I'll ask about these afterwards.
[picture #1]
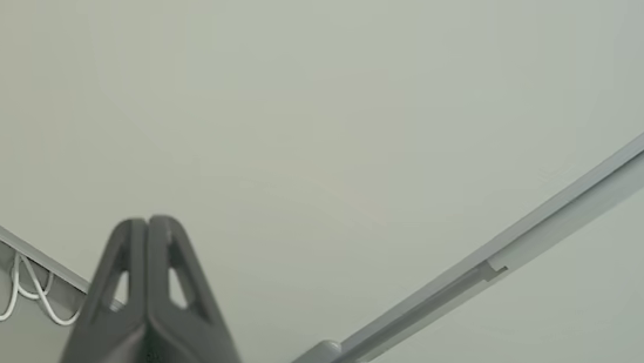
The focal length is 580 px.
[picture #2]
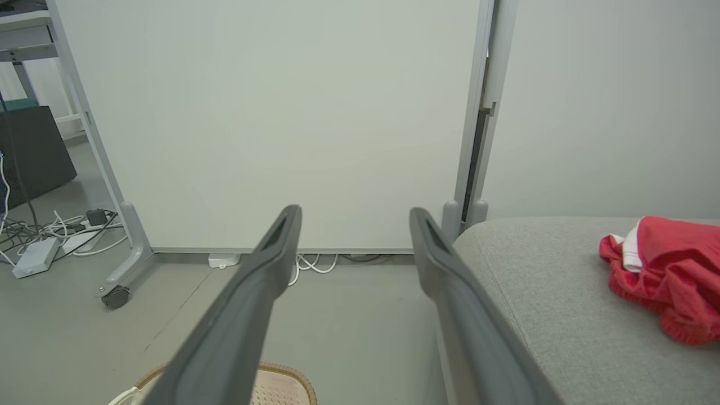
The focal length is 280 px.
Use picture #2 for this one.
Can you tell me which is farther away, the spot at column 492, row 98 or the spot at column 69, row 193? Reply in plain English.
My answer is the spot at column 69, row 193.
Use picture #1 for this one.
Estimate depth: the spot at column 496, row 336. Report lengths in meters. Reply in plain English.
1.018 m, roughly.
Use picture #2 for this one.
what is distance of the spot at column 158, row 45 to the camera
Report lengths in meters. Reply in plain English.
Maybe 0.617 m.
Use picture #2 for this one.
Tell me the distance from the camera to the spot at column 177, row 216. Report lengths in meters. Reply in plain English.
The depth is 0.825 m.
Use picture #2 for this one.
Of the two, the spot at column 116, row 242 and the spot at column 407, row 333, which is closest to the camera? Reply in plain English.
Looks like the spot at column 407, row 333.
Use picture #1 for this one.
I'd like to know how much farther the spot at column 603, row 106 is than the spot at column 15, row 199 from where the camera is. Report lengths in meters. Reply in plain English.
Something like 0.131 m.
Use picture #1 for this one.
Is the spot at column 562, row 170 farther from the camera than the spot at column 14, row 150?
yes
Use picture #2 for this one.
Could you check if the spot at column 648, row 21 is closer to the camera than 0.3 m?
no
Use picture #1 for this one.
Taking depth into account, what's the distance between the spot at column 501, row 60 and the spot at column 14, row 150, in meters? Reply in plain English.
Around 0.612 m, point to point.
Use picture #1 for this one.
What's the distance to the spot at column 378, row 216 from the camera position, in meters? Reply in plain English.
I'd estimate 0.847 m.
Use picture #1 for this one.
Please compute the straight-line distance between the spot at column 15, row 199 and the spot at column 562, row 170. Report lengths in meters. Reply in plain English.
Approximately 0.739 m.
